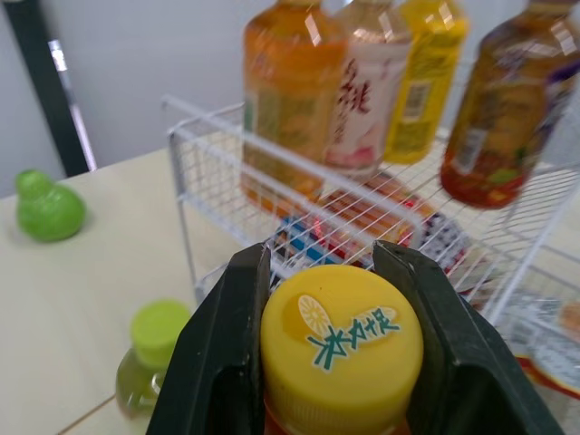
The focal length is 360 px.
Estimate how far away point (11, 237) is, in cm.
44.4
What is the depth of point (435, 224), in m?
0.329
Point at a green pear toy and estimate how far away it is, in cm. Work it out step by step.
Pixel: (51, 212)
Opposite edges: (29, 235), (59, 185)
Size in the image = √((59 - 29)² + (235 - 185)²) = 58 px
Actual size ≈ 7.0 cm
Depth = focal length × actual size / size in the image = 360 × 7.0 / 58 = 43.4 cm
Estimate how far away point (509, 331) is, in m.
0.292
